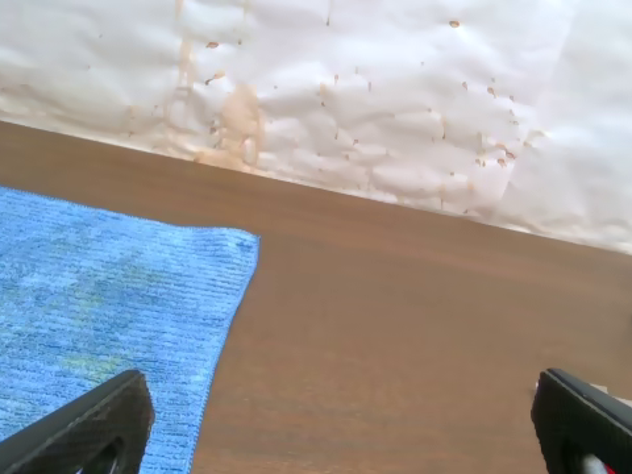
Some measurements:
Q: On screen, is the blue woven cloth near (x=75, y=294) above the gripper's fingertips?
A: yes
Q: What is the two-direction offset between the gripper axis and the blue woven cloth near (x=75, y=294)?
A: left by 21.5 cm / down by 11.4 cm
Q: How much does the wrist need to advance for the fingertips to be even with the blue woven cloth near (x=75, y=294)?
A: 19.5 cm
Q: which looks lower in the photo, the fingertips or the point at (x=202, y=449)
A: the point at (x=202, y=449)
